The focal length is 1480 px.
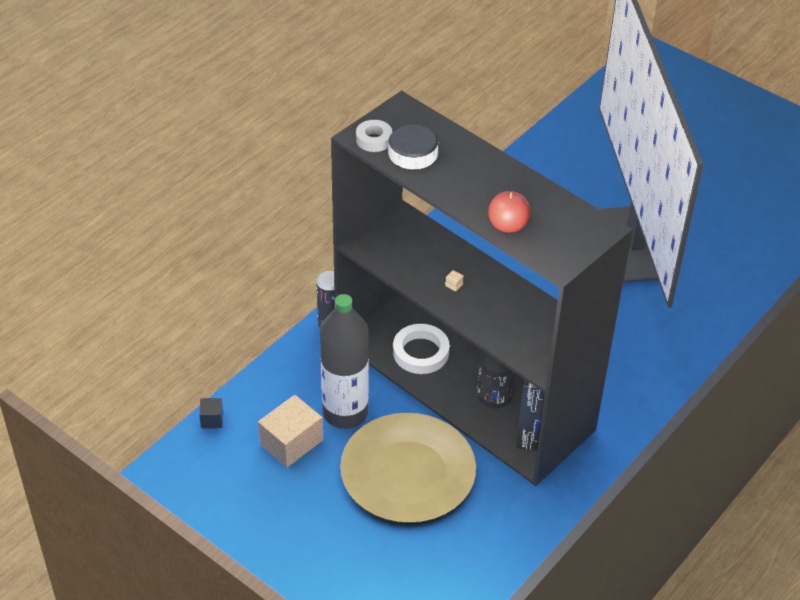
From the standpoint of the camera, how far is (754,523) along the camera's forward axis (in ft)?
11.210

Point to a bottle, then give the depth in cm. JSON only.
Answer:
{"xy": [344, 365], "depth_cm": 268.8}

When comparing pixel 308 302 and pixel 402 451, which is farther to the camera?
pixel 308 302

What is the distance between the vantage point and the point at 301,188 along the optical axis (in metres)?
4.168

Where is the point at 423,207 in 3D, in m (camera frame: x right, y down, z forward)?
(0.065, -0.257, 4.123)

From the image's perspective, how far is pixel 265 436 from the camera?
9.037 ft

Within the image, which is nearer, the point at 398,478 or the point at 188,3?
the point at 398,478

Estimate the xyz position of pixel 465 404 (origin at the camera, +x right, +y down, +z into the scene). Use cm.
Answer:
(12.6, 20.2, 285.9)

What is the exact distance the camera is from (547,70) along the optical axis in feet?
14.929

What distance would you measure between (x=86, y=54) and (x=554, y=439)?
97.42 inches

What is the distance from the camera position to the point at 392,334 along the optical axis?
297.9 cm

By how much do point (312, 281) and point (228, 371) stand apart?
0.371 meters

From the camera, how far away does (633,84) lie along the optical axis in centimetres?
298.8

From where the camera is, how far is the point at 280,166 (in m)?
4.230

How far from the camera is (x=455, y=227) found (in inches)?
126.18

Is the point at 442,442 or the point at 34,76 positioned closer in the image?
the point at 442,442

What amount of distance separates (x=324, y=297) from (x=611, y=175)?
0.799 meters

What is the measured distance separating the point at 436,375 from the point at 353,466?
0.911 ft
